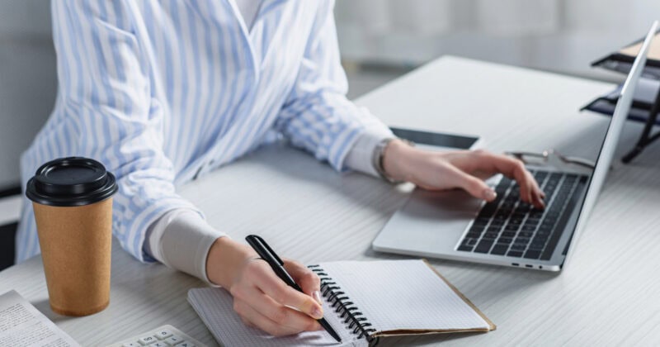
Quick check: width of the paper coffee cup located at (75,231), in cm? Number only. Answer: 7.2
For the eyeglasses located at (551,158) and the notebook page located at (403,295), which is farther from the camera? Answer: eyeglasses
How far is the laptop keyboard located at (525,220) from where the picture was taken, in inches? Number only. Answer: 61.2
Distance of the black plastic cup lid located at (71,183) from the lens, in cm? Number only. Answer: 128.4
